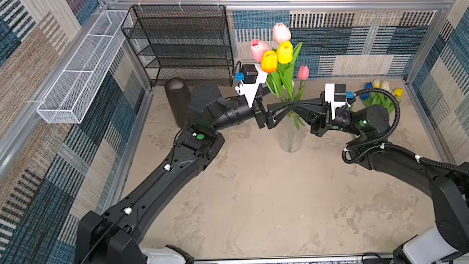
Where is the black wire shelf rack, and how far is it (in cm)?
(190, 44), 113.0 cm
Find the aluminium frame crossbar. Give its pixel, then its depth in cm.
(442, 4), 99.2 cm
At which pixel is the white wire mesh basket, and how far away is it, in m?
(66, 99), 0.714 m
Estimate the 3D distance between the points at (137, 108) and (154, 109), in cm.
10.0
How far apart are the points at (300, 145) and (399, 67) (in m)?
0.628
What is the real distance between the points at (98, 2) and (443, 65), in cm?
127.3
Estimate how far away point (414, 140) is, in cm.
104.1
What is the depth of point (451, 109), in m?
1.016
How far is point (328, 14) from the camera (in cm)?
105.0
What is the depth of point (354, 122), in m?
0.657
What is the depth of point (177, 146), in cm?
54.7
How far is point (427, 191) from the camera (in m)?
0.520
